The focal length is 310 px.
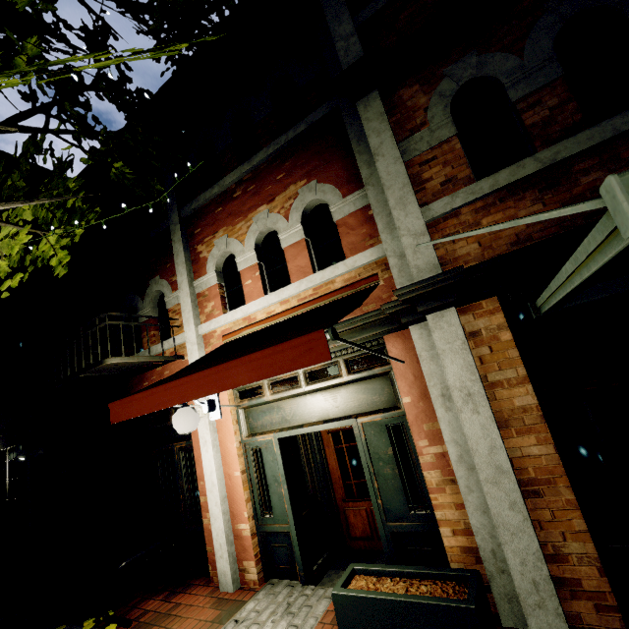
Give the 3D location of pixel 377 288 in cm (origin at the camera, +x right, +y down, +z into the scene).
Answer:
(85, -35, 423)

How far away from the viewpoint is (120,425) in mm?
7277

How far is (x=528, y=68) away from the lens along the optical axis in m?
3.13

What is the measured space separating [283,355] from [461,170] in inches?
109

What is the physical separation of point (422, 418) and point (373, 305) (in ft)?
5.02

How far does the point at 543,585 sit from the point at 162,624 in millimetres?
4926

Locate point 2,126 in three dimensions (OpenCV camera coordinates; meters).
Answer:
(-2.88, -1.74, 2.90)

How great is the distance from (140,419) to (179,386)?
4.79 metres

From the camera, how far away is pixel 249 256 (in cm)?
545

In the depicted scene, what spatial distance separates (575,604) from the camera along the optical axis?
2635 millimetres

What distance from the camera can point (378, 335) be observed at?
4.17 m

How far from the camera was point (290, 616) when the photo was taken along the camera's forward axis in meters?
3.93

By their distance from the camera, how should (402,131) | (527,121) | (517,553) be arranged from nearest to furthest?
(517,553), (527,121), (402,131)

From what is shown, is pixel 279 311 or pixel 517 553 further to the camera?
pixel 279 311

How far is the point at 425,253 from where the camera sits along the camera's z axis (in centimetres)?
337

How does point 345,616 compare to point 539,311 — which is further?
point 345,616

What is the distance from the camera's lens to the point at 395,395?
4.17 m

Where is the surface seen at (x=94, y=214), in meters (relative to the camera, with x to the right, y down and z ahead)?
(-3.25, -1.47, 4.65)

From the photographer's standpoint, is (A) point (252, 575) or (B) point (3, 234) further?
(A) point (252, 575)

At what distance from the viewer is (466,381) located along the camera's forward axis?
306 centimetres

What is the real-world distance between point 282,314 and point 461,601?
3803mm

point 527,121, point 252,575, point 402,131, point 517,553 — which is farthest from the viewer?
point 252,575

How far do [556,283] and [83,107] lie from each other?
4.97 metres
